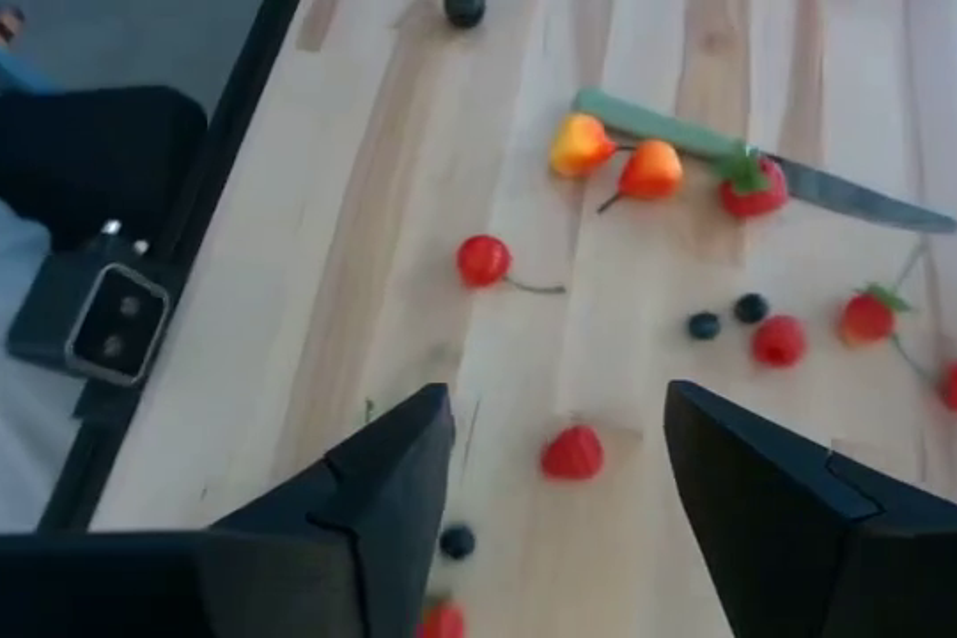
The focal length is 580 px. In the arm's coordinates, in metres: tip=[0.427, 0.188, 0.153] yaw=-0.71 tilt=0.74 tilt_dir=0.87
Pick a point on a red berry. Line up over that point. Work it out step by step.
Red berry: at (573, 452)
Where the gripper would land: (545, 492)
Offset right in the image ~ 0.012 m
Offset up in the image ~ 0.015 m
Image right, in the arm's axes = (cos(yaw), sin(yaw)) = (cos(-0.71), sin(-0.71)) = (0.758, -0.652)
Image up, in the arm's axes = (-sin(yaw), cos(yaw)) = (0.652, 0.758)
Move = offset right * image right + offset up * image up = 0.012 * (0.758, -0.652) + 0.015 * (0.652, 0.758) = (0.019, 0.004) m
Goal = tip + move = (0.427, 0.188) + (0.019, 0.004) = (0.446, 0.192) m
Length of the move = sqrt(0.019**2 + 0.004**2) = 0.019 m
Lined up before moving (within 0.02 m)? 0.019 < 0.02, so yes
